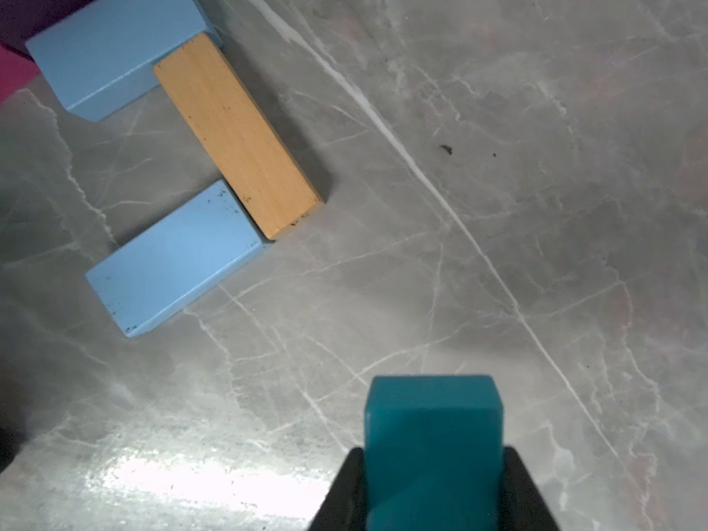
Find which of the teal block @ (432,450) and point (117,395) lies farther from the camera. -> point (117,395)
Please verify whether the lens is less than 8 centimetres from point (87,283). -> no
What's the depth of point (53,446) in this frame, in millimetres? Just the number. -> 182
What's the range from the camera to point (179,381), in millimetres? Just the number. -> 178
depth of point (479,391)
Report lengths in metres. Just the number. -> 0.081
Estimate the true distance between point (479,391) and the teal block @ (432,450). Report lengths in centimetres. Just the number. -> 1.5
